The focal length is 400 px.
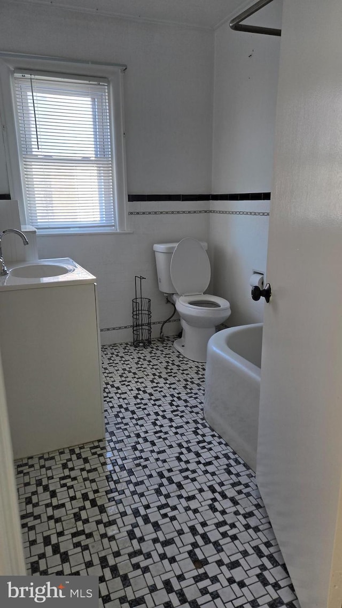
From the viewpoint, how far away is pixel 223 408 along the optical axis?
7.03 ft

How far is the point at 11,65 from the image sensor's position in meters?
2.84

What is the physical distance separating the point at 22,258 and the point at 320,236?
219 cm

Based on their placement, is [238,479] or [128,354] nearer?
[238,479]

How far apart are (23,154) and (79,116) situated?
20.7 inches

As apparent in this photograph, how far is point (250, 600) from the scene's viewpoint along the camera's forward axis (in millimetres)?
1332

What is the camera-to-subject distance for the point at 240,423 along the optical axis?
2.00m

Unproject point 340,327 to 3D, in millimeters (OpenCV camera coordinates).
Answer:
(406, 56, 963)

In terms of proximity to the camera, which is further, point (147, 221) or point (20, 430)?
point (147, 221)

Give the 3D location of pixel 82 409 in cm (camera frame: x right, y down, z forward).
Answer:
(-47, 56, 214)

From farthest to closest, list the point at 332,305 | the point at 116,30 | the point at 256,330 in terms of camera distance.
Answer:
1. the point at 116,30
2. the point at 256,330
3. the point at 332,305

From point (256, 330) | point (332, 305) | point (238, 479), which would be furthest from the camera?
point (256, 330)

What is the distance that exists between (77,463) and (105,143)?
2.45 meters

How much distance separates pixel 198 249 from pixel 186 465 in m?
1.91

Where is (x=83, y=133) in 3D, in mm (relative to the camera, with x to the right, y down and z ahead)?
(-695, -1346, 3188)

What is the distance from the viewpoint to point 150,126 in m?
3.33

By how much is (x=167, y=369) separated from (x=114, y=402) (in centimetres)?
60

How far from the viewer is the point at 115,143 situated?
129 inches

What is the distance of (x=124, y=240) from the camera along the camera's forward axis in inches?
136

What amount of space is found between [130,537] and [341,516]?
900mm

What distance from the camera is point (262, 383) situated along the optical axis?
1616 millimetres

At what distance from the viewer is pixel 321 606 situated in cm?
112

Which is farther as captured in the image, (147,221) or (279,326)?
(147,221)
